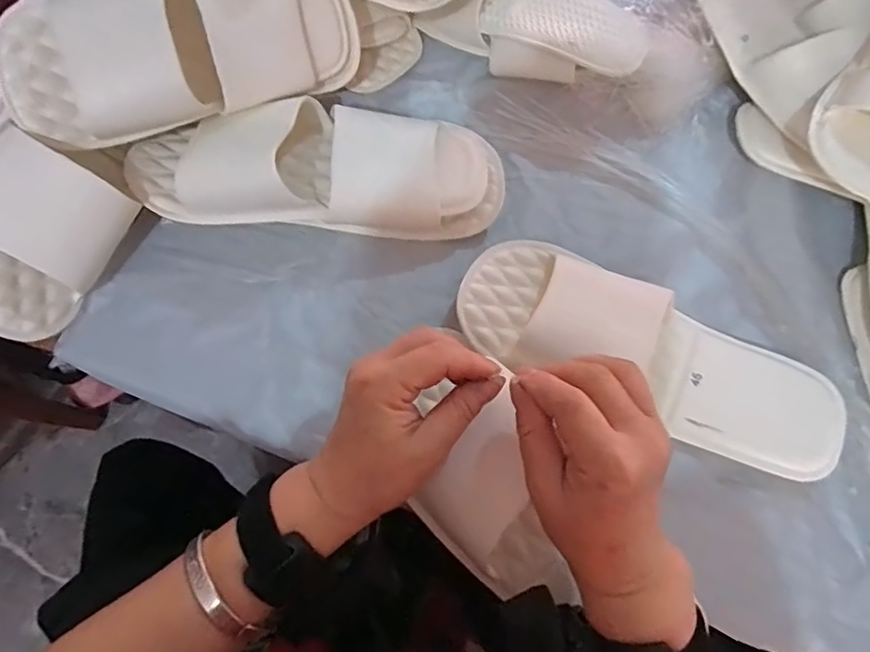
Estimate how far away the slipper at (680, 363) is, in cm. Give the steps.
Opposite edges: (463, 277), (843, 442)
Physical size across the line of sight ≈ 29.6 cm
Size in pixels = sqrt((843 - 463)^2 + (442 - 277)^2) = 414 px
Focal length ≈ 540 px
Distance from the camera = focal length * physical size / size in pixels = 540 * 29.6 / 414 = 38.6 cm
